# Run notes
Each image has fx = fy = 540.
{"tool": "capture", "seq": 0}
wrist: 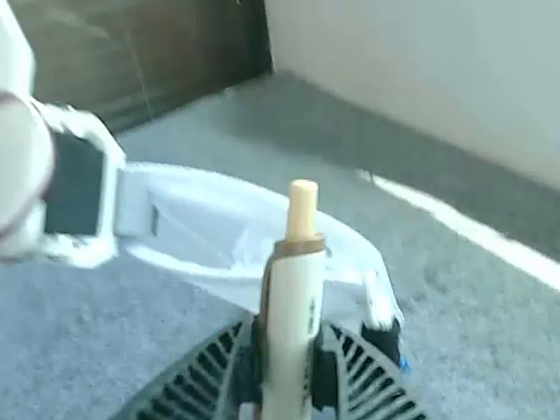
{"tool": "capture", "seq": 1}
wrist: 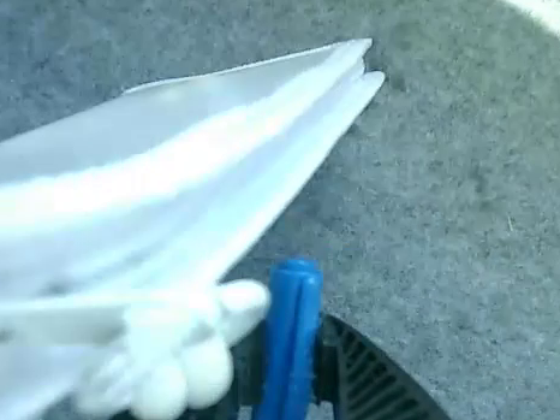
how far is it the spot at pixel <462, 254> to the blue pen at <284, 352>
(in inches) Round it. ~6 inches
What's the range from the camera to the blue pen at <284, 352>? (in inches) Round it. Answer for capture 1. ~5 inches
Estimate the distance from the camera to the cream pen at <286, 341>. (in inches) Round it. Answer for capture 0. ~5 inches
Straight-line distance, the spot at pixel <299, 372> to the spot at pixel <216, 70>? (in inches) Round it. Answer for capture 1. ~9 inches
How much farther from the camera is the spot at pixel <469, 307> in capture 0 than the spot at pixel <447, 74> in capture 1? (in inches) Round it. 5 inches
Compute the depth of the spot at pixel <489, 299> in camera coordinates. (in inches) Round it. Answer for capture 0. ~16 inches
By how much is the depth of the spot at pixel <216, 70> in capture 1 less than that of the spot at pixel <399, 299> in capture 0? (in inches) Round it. 4 inches
